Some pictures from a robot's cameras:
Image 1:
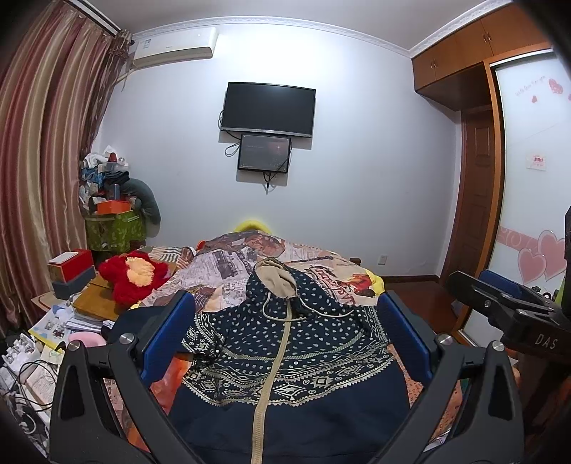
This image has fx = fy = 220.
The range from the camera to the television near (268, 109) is 1.59 m.
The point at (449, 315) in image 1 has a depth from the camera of 1.45 m.
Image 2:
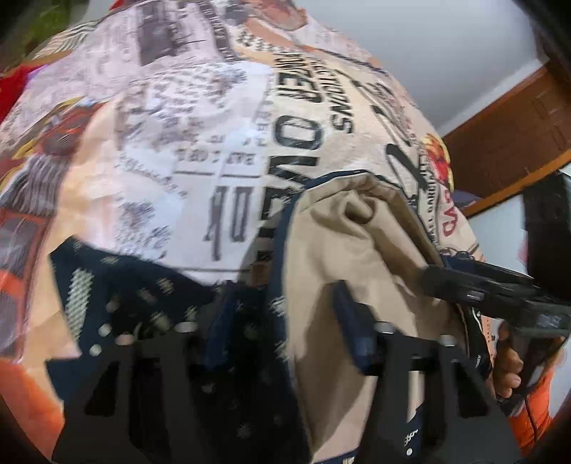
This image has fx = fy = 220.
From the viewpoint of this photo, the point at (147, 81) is 0.13 m away.
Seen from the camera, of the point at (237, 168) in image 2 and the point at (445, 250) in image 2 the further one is the point at (445, 250) in image 2.
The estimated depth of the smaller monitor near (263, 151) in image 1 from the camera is 1.65 m.
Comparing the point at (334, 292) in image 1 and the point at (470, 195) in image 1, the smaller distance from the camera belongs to the point at (334, 292) in image 1.
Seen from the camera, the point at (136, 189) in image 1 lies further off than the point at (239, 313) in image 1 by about 0.84 m.
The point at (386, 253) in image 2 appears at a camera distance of 0.14 m.
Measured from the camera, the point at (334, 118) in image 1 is 1.70 m away.
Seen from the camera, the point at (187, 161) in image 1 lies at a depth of 1.68 m.
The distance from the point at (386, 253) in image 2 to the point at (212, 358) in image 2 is 0.12 m.
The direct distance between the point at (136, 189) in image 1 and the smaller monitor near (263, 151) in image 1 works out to 1.10 m.
